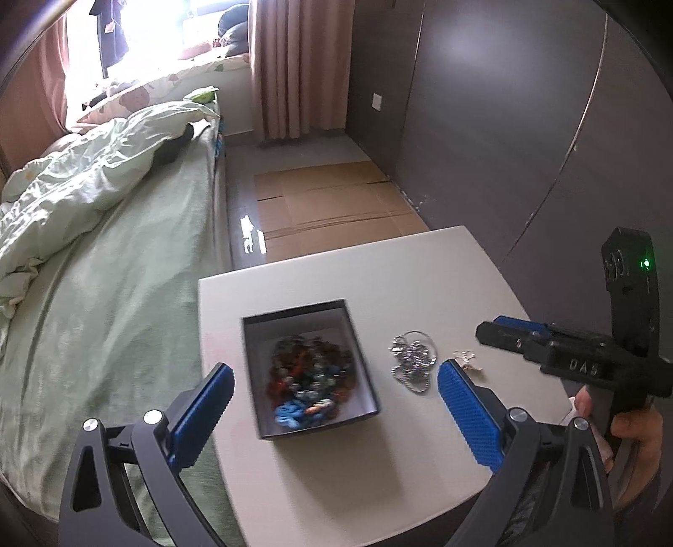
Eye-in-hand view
**Say how far the point at (274,336) is from the tabletop at pixel (421,269). Measure in m. Number only.**
0.221

**Camera-to-bed at pixel (126,274) range? Measure in m. Number only.**
0.322

**Could you check if the point at (210,256) is closer to the camera than 0.2 metres? Reply YES or NO.**
NO

**Say which is nearer to the lens: the tabletop at pixel (421,269) or the point at (186,129).**
tabletop at pixel (421,269)

**Which object has the greater depth, the point at (276,479) or the point at (274,336)?**
point at (274,336)

**How far does the camera sit from the point at (395,270)? Measure in m. Number only.**
0.355

